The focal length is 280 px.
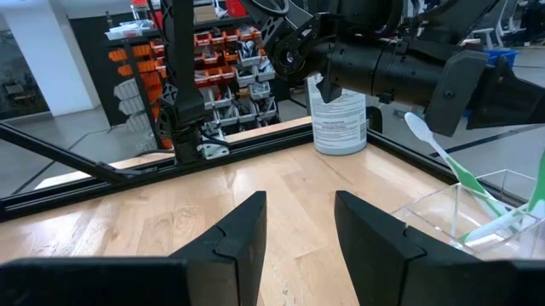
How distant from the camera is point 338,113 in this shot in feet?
1.653

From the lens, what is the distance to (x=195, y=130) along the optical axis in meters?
0.545

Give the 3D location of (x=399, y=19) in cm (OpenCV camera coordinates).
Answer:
(11.2, -12.1, 24.3)

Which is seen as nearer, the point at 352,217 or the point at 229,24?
the point at 352,217

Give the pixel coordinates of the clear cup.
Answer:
(477,212)

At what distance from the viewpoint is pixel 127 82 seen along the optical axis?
91.23 inches

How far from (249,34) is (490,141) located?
2.131 metres

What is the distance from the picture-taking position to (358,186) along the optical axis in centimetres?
43.0

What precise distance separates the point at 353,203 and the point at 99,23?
4288 mm

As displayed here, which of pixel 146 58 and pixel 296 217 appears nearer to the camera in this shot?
pixel 296 217

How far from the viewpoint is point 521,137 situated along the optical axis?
225.0 cm

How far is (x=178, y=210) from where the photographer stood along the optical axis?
0.448 m

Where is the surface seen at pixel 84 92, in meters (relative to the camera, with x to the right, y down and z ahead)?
(-3.162, -1.034, 4.553)

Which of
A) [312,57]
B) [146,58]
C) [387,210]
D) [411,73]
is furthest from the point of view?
[146,58]

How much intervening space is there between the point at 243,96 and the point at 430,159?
188.5 cm

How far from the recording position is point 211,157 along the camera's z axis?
0.576 metres

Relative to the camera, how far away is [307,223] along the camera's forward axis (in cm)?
37.0

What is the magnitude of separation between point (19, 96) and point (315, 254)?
5.896m
